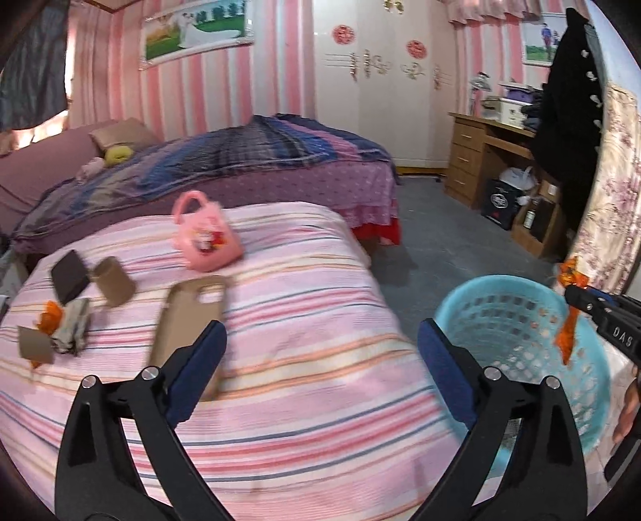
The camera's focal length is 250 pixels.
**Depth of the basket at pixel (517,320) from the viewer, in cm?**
roughly 25.5 centimetres

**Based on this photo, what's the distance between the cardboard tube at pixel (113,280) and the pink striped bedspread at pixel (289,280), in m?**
roughly 0.216 metres

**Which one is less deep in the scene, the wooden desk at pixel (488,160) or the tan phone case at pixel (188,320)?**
the tan phone case

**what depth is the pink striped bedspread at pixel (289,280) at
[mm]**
roughly 261 millimetres

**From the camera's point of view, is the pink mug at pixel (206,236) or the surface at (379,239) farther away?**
the surface at (379,239)

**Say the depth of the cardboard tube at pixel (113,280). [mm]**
roughly 217 millimetres

